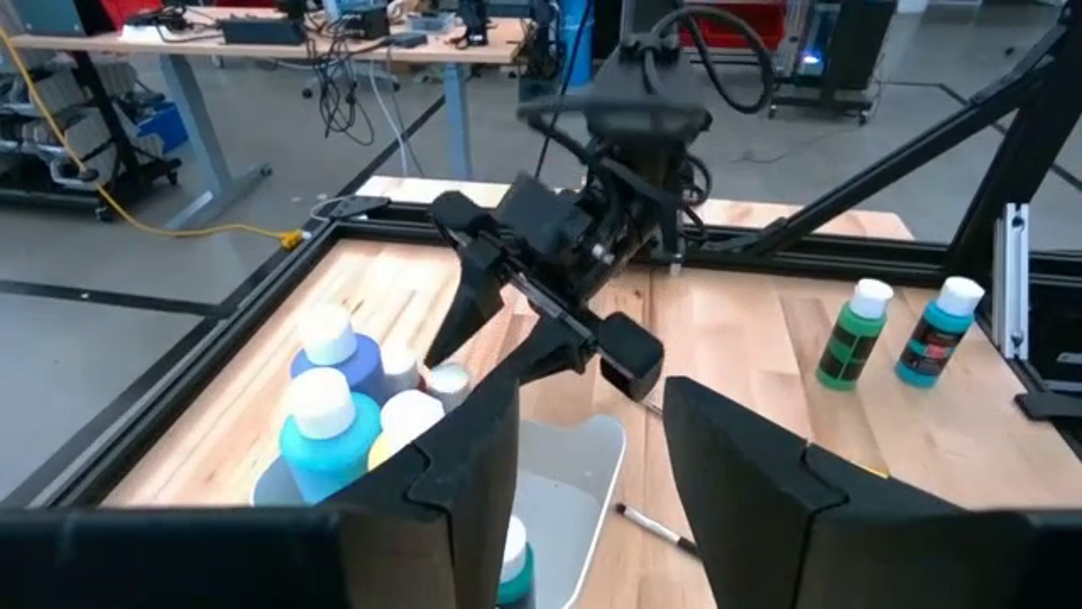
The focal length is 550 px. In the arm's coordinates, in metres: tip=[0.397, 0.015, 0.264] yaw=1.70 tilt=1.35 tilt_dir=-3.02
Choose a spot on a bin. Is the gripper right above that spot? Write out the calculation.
Bin: at (558, 491)
Spot straight below the gripper: below the image
Gap right in the image ≈ 0.001 m
Gap up in the image ≈ 0.178 m
Image right, in the arm's axes = (cos(yaw), sin(yaw)) = (cos(1.70), sin(1.70)) = (-0.129, 0.992)
Image up, in the arm's axes = (-sin(yaw), cos(yaw)) = (-0.992, -0.129)
Move = gap right × image right + gap up × image up = 0.001 × (-0.129, 0.992) + 0.178 × (-0.992, -0.129) = (-0.177, -0.022) m
Goal = tip + move = (0.397, 0.015) + (-0.177, -0.022) = (0.220, -0.007) m
Distance to move = √((-0.177)² + (-0.022)²) = 0.178 m
Lined up (within 0.02 m)? 0.178 ≥ 0.02, so no
